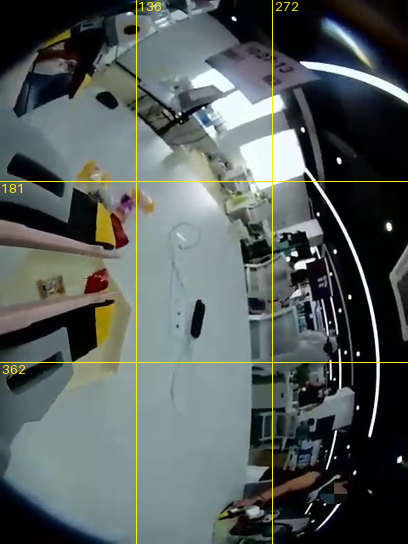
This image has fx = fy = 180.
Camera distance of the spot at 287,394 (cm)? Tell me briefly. Depth: 187.2 cm.
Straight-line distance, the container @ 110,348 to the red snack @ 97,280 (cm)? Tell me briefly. Roughly 19.2 cm in a straight line.
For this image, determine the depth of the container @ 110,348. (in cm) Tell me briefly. It's about 25.3 cm away.
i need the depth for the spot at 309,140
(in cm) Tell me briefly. It's roughly 304.2 cm from the lens.
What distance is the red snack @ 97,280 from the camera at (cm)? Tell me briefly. Around 11.8 cm.
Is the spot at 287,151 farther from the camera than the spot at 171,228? yes
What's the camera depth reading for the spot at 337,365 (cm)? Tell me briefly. Approximately 383.0 cm.
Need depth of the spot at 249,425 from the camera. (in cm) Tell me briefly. 65.4 cm.
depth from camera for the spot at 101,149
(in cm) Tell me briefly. 33.2 cm.
